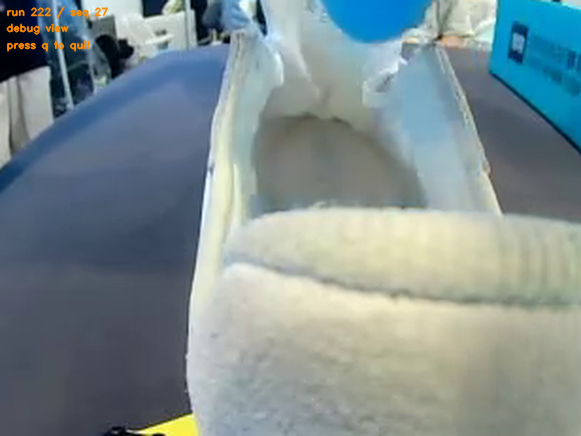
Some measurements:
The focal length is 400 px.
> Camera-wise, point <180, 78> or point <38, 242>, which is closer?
Point <38, 242>.
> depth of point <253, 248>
About 0.052 metres.
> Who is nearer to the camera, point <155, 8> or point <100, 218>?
Point <100, 218>.
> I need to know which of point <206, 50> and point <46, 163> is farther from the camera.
Point <206, 50>.
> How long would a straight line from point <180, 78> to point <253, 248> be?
About 0.591 metres.
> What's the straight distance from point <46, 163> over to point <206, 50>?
About 0.492 metres.
